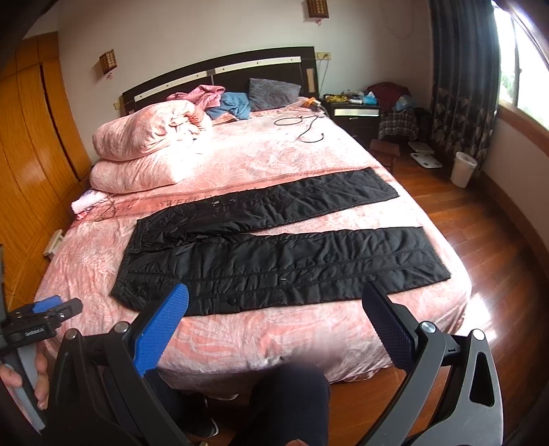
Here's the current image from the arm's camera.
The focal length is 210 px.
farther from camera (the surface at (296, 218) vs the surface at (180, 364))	surface at (296, 218)
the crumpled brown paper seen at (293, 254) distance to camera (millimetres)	No crumpled brown paper in this image
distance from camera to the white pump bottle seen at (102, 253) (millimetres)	Not in frame
